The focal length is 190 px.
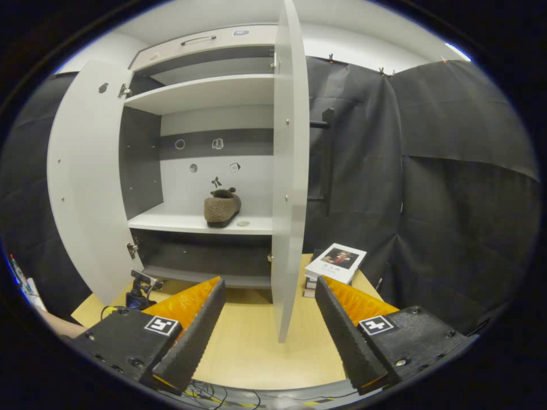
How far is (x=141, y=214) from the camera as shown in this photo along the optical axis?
524 mm

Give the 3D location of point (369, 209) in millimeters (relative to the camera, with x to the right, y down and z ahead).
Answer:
(586, 27, 1002)

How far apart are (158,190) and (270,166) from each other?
48.4 centimetres

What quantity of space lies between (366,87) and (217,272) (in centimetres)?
136.8

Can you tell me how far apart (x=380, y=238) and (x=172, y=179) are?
1.25 metres

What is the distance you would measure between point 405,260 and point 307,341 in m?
0.95

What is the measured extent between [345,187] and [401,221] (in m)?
0.48

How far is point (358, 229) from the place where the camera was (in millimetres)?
1041

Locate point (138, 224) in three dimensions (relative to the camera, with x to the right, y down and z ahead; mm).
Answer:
(-425, 66, 455)

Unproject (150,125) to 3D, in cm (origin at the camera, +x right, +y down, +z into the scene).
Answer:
(-47.2, -35.5, 52.2)

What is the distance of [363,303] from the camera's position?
0.09m

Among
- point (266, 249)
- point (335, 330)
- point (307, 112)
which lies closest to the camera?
point (335, 330)

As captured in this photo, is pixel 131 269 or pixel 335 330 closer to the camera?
pixel 335 330

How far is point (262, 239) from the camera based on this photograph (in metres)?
0.76

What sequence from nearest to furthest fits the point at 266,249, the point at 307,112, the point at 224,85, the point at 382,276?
1. the point at 307,112
2. the point at 224,85
3. the point at 266,249
4. the point at 382,276

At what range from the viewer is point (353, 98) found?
84.2 cm

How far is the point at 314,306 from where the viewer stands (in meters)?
0.52

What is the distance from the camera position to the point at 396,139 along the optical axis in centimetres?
87.2

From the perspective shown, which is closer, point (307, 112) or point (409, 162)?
point (307, 112)

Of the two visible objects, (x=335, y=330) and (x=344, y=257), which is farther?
(x=344, y=257)

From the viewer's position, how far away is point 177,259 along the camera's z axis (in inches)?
22.57

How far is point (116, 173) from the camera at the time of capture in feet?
1.23

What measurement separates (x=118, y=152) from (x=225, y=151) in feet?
1.33
